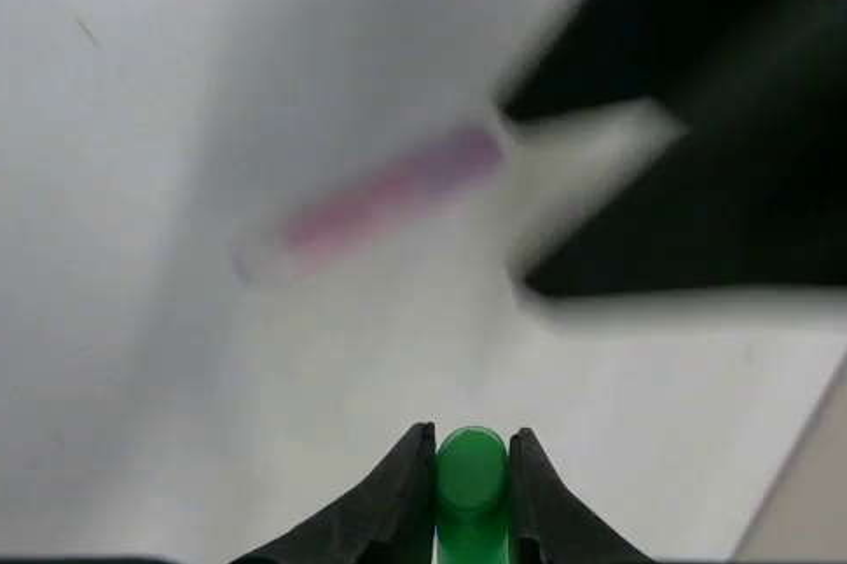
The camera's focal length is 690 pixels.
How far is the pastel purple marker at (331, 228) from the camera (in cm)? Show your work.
True size ≈ 12.8 cm
Opposite edges: (241, 276), (499, 140)
Size in pixels = √((499 − 241)² + (276 − 140)²) = 292 px
Distance from the camera = focal length × true size / size in pixels = 690 × 12.8 / 292 = 30.2 cm
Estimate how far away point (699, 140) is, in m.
0.108
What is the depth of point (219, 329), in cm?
27.8
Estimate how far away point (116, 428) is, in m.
0.271
